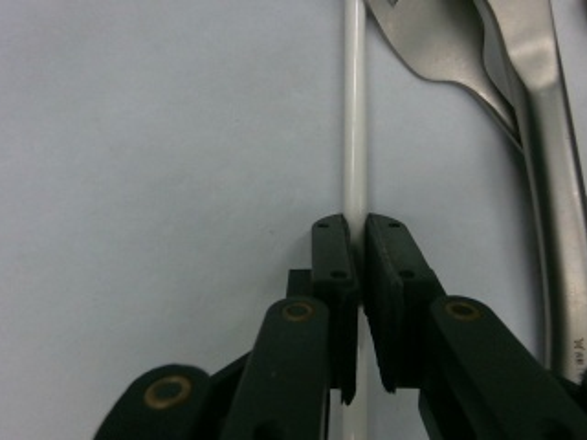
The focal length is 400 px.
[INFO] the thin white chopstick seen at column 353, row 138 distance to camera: 10.2 centimetres
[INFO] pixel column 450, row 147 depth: 10.3 centimetres
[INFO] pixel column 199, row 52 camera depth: 10.1 centimetres
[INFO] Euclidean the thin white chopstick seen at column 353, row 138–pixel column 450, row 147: 2.6 centimetres
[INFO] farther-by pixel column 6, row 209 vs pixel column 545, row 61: 2.0 centimetres
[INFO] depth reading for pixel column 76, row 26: 10.0 centimetres
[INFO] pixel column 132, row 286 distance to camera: 11.0 centimetres
